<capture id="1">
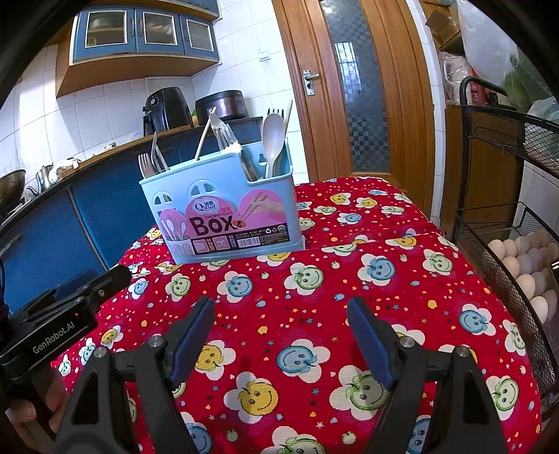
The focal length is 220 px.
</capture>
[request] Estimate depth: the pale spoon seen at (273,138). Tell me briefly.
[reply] Roughly 0.231 metres from the viewpoint.
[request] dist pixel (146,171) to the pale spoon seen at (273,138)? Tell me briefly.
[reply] Best guess: 0.178 metres.
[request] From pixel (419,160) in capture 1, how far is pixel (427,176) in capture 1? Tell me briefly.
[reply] ~0.119 metres
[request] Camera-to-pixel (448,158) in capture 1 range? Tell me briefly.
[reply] Looks like 0.852 metres.
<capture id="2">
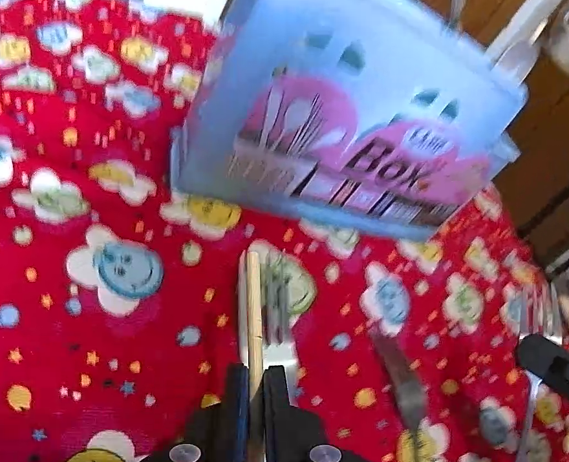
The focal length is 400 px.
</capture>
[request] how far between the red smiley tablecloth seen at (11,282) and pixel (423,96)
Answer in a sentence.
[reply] They're about 0.194 metres apart.
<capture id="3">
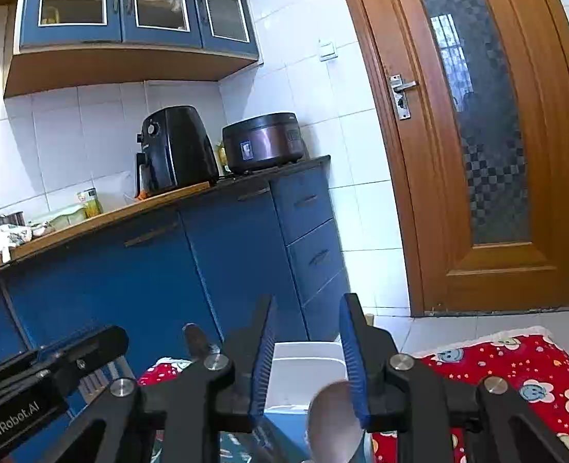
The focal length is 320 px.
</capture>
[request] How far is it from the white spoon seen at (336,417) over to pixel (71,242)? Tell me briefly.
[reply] Estimated: 0.600 metres.
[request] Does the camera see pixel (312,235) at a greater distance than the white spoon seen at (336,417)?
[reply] Yes.
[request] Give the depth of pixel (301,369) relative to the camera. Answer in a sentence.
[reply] It's roughly 0.306 metres from the lens.
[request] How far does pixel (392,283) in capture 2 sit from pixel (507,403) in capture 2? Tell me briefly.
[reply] roughly 0.121 metres
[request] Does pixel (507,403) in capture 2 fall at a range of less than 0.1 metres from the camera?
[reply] No.
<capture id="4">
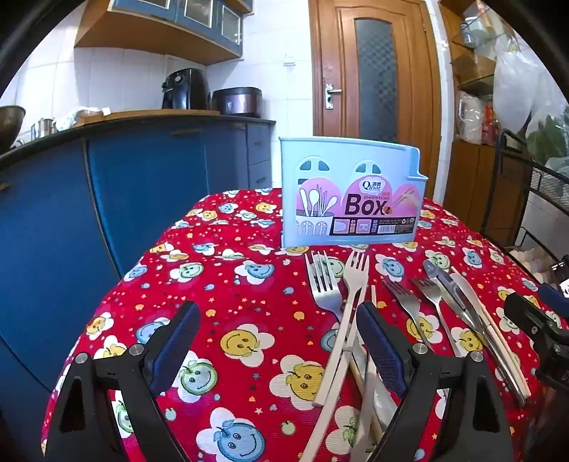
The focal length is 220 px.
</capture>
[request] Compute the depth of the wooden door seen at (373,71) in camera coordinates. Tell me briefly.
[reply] Close to 0.984 metres.
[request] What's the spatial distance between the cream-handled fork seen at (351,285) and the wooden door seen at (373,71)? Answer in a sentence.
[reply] They're about 1.485 metres apart.
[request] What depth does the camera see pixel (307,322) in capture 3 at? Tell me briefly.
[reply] 1.187 metres, roughly.
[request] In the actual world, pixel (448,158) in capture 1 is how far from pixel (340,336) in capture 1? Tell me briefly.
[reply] Roughly 1.254 metres.
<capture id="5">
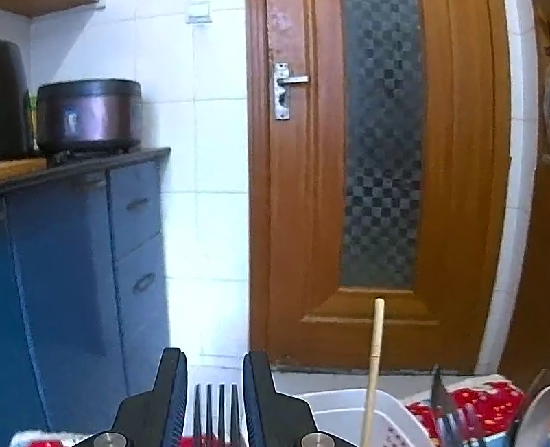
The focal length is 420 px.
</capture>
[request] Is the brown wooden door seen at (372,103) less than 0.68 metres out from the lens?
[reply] No.
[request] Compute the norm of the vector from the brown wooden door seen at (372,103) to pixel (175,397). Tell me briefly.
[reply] ~1.297 metres
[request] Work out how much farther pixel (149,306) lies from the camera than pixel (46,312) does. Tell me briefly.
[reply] 0.585 metres more distance.
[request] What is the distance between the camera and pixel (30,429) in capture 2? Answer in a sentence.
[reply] I'd estimate 0.102 metres.
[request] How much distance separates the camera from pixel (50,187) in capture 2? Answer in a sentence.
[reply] It's roughly 0.175 metres from the lens.
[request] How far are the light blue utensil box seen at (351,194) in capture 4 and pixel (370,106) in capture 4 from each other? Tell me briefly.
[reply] Somewhere around 1.304 metres.
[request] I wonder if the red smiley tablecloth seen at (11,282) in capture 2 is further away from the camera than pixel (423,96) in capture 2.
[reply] No.
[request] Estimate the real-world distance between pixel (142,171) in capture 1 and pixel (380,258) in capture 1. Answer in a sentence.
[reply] It's about 0.311 metres.
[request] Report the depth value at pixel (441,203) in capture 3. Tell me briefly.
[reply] 1.142 metres.
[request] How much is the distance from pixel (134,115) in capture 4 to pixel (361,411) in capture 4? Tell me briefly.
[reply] Straight line: 0.646 metres.
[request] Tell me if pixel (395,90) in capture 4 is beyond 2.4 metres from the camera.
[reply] No.
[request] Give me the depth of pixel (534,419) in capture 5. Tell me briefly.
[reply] Estimated at 0.183 metres.
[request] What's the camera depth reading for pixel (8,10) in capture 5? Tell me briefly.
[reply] 1.099 metres, roughly.
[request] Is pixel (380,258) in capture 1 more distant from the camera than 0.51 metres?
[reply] No.
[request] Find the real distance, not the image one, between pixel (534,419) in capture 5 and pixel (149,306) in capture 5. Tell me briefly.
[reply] Somewhere around 1.227 metres.
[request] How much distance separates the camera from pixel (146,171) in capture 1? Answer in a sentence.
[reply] The camera is 0.240 metres from pixel (146,171) in capture 1.
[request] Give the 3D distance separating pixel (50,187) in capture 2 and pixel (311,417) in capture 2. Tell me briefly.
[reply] About 0.164 metres.
